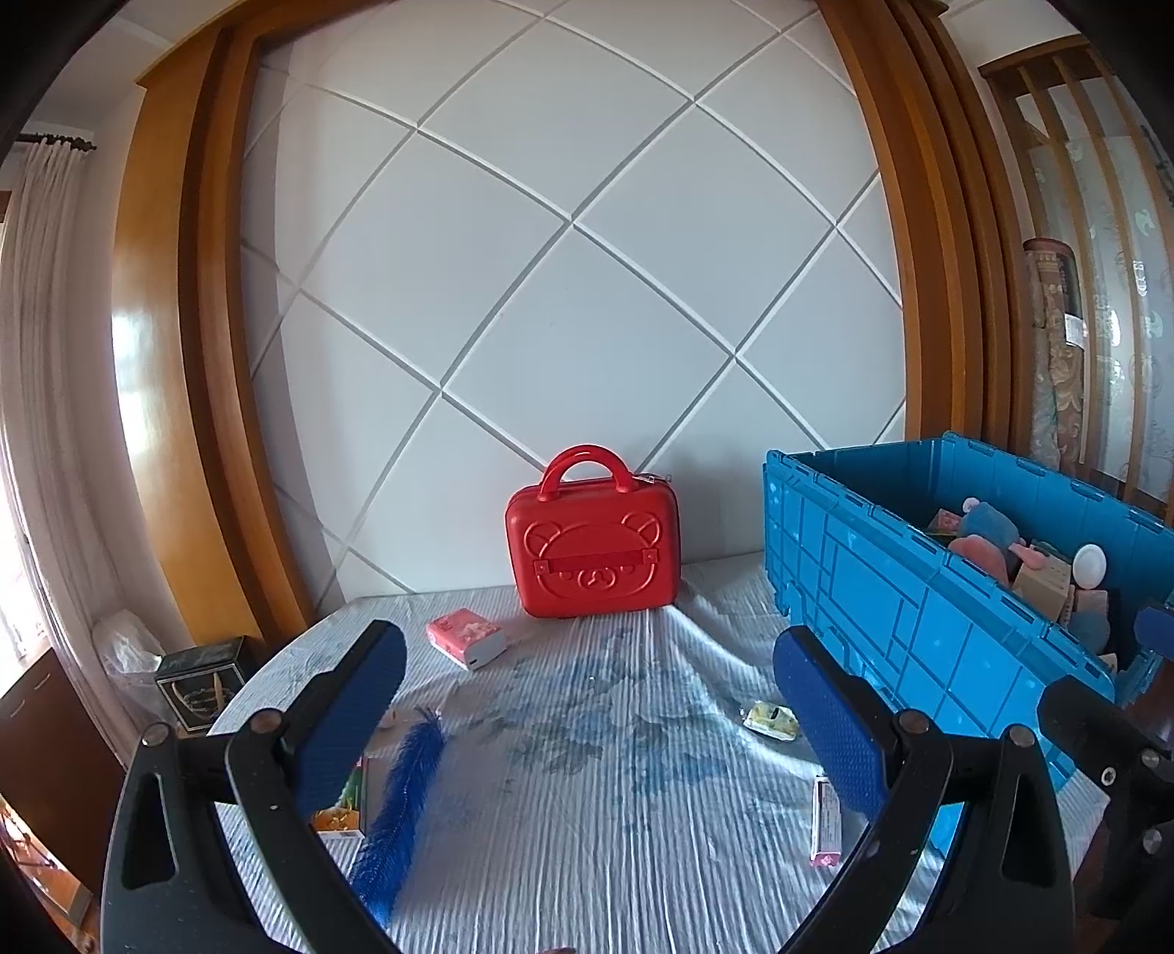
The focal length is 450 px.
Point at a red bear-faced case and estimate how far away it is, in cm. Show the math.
Location: (588, 544)
Opposite edges: (507, 538), (677, 520)
Size in the image = √((677 − 507)² + (538 − 520)²) = 171 px
Actual size ≈ 28.8 cm
Depth = focal length × actual size ÷ size in the image = 450 × 28.8 ÷ 171 = 75.8 cm
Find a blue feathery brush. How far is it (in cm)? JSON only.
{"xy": [385, 839], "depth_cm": 35.2}
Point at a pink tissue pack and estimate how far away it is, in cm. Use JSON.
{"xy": [467, 637], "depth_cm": 70.0}
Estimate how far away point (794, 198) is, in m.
0.744
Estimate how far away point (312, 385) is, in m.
0.816
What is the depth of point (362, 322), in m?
0.788
